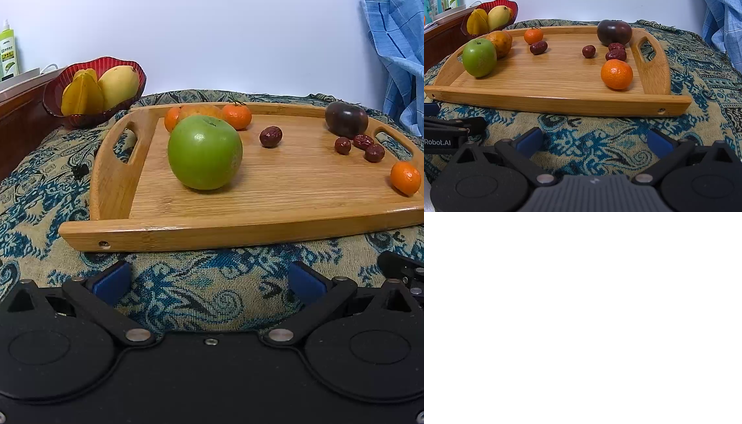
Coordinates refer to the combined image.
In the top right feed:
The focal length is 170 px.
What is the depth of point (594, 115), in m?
0.173
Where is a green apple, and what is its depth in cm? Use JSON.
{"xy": [479, 57], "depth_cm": 19.9}
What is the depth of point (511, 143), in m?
0.088
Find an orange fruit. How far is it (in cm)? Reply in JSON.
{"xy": [500, 44], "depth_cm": 24.7}
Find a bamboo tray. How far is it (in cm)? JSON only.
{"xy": [556, 80], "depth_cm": 21.5}
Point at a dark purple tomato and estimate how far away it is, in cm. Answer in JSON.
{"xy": [615, 32], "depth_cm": 28.0}
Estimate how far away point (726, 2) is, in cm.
36.9
